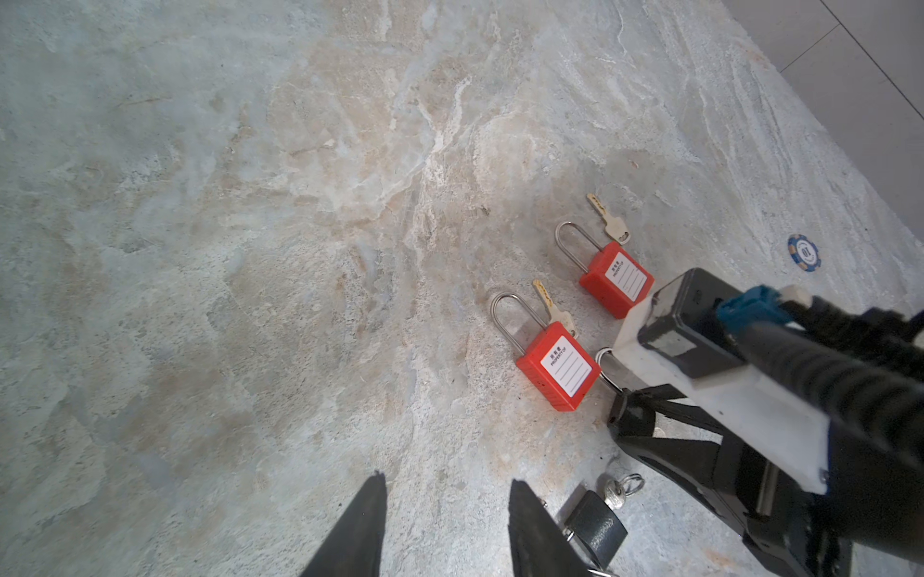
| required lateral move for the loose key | right |
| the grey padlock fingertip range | 16.9 cm |
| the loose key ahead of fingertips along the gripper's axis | 16.4 cm |
